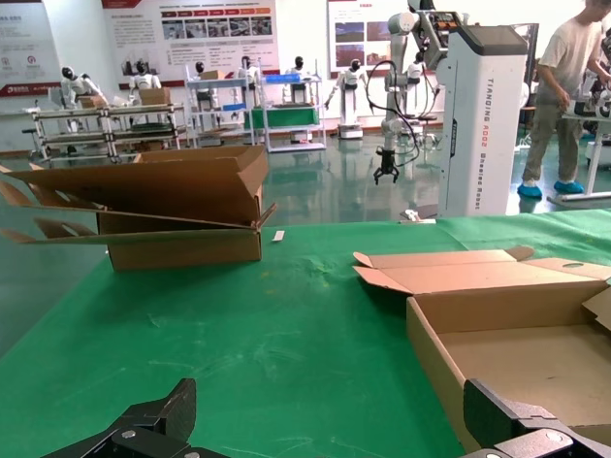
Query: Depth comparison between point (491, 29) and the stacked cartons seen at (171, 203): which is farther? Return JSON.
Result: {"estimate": "point (491, 29)"}
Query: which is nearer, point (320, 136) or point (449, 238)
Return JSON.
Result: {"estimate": "point (449, 238)"}
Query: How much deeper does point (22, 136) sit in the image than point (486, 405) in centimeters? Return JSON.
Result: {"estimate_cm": 513}
